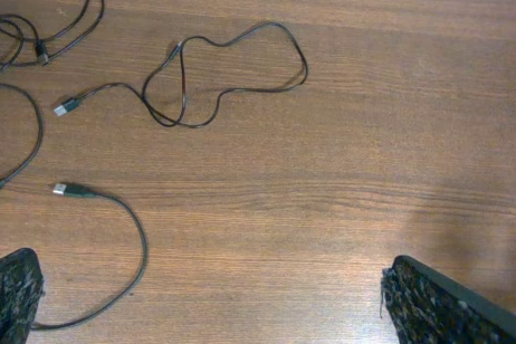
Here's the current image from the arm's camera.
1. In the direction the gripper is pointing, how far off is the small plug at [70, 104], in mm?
370 mm from the fingertips.
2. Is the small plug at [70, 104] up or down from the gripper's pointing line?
The gripper should go down.
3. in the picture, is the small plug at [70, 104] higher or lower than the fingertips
The small plug at [70, 104] is higher in the picture.
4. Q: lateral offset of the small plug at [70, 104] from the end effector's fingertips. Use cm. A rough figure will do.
20 cm to the left.
